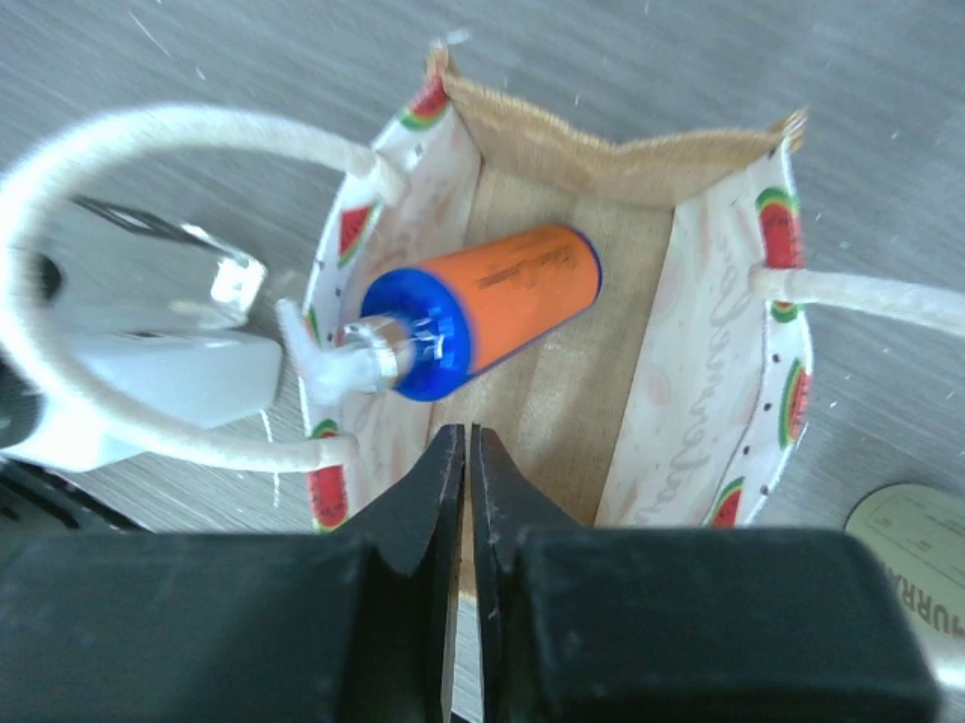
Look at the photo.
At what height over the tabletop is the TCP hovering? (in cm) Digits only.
21.3
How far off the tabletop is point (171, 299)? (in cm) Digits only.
7.6
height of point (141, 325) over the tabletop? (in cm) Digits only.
10.3
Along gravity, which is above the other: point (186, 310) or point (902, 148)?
point (186, 310)
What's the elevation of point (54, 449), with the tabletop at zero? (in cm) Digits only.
16.3
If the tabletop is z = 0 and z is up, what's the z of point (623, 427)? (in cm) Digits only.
2.3
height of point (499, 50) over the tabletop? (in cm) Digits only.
0.0
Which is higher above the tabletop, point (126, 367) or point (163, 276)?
point (126, 367)
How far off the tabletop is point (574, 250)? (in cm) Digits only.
4.5
